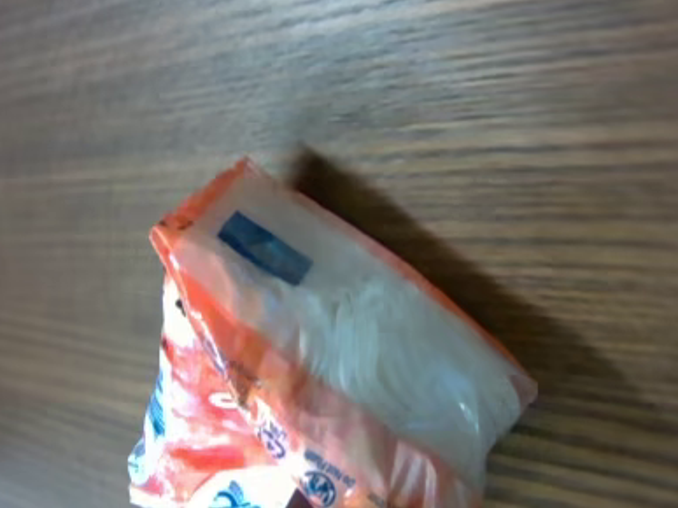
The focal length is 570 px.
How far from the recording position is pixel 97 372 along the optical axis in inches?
5.62

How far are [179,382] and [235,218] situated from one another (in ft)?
0.093

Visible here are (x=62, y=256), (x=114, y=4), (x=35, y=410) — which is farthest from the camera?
(x=35, y=410)

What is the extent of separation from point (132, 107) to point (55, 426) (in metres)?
0.114

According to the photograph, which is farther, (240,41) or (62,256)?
(62,256)

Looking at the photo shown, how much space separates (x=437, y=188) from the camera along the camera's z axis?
0.253 feet

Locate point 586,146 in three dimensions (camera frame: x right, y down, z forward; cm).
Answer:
(2.9, -1.3, 6.5)

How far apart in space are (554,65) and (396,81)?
20 millimetres

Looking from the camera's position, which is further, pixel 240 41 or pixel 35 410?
pixel 35 410

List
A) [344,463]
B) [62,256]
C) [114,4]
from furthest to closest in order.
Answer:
1. [62,256]
2. [114,4]
3. [344,463]

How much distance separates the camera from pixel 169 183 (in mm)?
101

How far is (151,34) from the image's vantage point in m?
0.089

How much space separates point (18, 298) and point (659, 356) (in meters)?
0.142

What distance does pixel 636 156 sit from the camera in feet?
0.207

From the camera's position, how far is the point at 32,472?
194 millimetres

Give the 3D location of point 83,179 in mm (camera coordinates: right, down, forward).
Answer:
(-49, -14, 112)

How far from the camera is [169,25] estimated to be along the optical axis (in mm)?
87

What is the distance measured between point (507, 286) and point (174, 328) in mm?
47

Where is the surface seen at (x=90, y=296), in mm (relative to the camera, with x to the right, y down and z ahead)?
(-55, 10, 129)

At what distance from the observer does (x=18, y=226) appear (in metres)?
0.130

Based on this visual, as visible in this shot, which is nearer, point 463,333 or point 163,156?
point 463,333

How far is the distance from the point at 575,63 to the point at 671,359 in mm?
40

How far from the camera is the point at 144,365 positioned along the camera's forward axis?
131 mm
